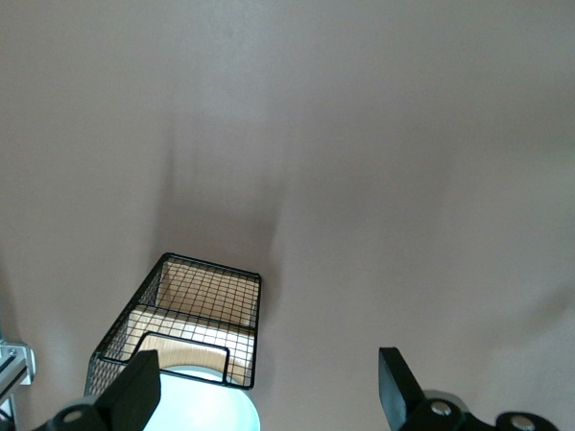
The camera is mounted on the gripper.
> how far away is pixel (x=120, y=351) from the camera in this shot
0.369 meters
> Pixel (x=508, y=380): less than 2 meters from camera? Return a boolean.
true
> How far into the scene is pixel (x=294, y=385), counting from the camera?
0.670 meters
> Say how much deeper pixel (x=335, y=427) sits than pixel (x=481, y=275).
0.094 meters
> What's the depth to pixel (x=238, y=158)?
0.540 meters
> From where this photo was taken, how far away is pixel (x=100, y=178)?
0.542 meters
